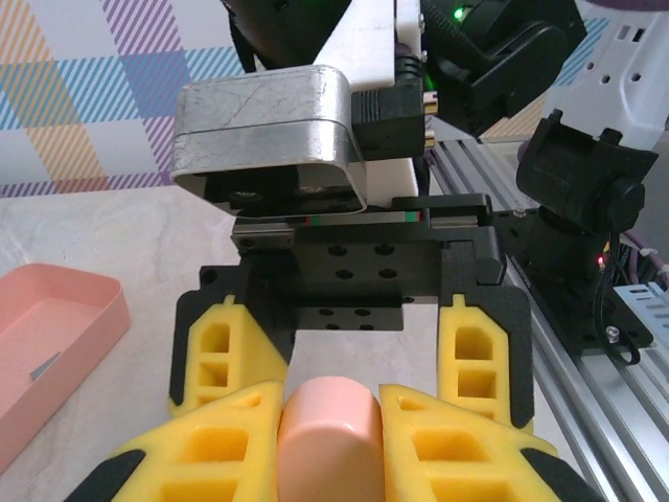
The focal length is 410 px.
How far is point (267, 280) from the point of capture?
162mm

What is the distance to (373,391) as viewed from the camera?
1.046 ft

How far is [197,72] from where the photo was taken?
22.79 inches

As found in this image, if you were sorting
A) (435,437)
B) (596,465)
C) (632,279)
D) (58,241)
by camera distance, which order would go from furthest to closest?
(58,241) → (632,279) → (596,465) → (435,437)

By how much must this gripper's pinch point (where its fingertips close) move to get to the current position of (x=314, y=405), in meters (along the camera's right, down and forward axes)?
(-0.004, -0.006, -0.013)

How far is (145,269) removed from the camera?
1.487ft

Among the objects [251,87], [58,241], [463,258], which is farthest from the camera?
[58,241]

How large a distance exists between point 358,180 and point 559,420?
289mm

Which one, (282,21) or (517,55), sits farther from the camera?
(517,55)

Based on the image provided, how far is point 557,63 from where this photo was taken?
192 mm

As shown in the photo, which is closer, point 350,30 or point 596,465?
point 350,30

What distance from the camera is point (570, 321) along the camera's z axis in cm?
35.1

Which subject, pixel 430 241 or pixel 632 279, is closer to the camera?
pixel 430 241

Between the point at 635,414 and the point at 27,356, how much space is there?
49.8 centimetres

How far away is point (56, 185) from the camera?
0.68m

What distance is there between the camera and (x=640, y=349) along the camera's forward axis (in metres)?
0.34

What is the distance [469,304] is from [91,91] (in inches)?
25.71

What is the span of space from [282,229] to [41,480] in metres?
0.28

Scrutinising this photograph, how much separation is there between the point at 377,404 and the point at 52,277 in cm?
42.7

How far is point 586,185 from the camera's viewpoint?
0.30 metres

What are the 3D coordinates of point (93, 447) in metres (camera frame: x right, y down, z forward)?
(-0.172, 0.142, 0.297)

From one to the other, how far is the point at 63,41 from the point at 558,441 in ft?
2.34

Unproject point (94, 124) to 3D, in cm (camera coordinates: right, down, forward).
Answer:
(-35.6, -19.4, 61.9)

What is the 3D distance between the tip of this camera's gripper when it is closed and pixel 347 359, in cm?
26.0

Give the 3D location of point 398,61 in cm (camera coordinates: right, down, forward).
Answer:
(1.7, -4.6, 9.8)

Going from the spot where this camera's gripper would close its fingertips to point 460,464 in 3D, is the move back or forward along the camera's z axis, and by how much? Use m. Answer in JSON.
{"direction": "back", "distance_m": 0.034}

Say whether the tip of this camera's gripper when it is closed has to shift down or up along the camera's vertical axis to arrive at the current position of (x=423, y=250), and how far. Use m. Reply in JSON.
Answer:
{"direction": "up", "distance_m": 0.036}
